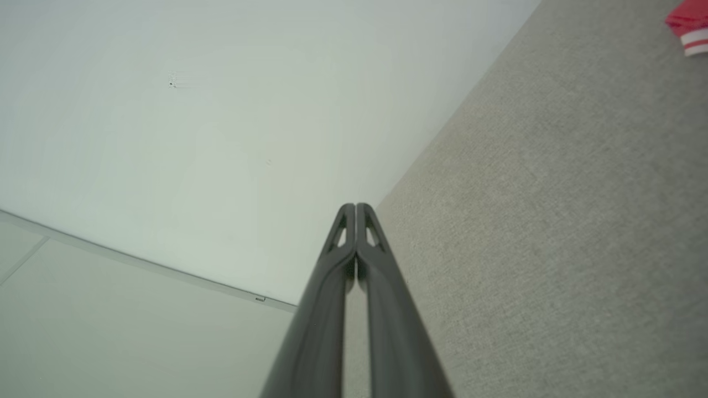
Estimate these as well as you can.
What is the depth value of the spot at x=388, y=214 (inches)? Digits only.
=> 18.3
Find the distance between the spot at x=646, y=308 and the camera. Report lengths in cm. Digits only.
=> 12.7
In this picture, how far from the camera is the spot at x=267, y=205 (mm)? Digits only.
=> 808
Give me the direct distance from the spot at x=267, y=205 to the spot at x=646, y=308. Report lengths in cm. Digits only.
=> 79.1
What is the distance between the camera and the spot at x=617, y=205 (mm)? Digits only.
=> 155
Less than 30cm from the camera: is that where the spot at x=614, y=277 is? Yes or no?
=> yes
